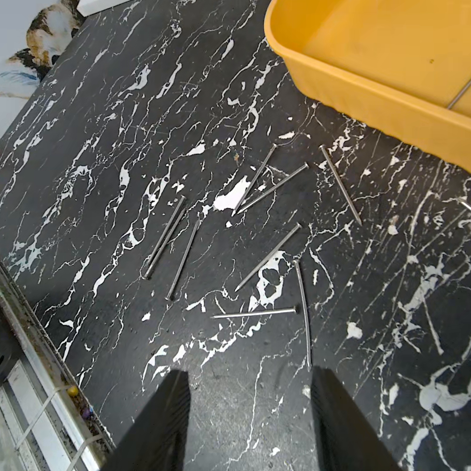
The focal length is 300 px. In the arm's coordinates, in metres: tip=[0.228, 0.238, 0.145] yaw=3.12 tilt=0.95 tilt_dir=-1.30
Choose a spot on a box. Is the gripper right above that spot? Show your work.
Box: at (391, 105)
Where the gripper would land: (323, 371)
Gap right in the picture ≈ 0.068 m
Gap up in the picture ≈ 0.147 m
Picture right, in the arm's axes = (cos(yaw), sin(yaw)) = (cos(3.12), sin(3.12)) = (-1.000, 0.022)
Picture up, in the arm's axes = (-sin(yaw), cos(yaw)) = (-0.022, -1.000)
Move = gap right * picture right + gap up * picture up = 0.068 * (-1.000, 0.022) + 0.147 * (-0.022, -1.000) = (-0.071, -0.146) m
Goal = tip + move = (0.228, 0.238) + (-0.071, -0.146) = (0.157, 0.092) m
Length of the move = sqrt((-0.071)^2 + (-0.146)^2) = 0.162 m
Lined up (within 0.02 m)? 0.162 >= 0.02, so no
